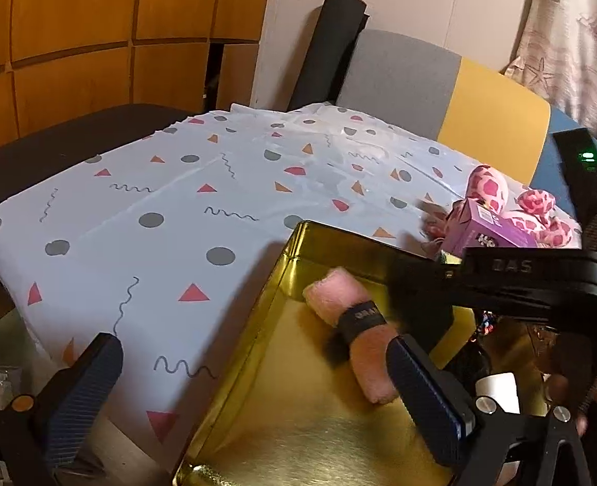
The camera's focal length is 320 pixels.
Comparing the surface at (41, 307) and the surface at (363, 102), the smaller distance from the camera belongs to the surface at (41, 307).
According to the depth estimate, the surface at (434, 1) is 91.9 cm from the camera.
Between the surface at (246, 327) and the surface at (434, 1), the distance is 139.0 cm.
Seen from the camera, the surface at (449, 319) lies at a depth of 23.4 cm.
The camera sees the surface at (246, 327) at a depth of 20.7 cm.
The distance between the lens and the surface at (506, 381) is 20.9 cm.
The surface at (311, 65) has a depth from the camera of 110.2 cm.
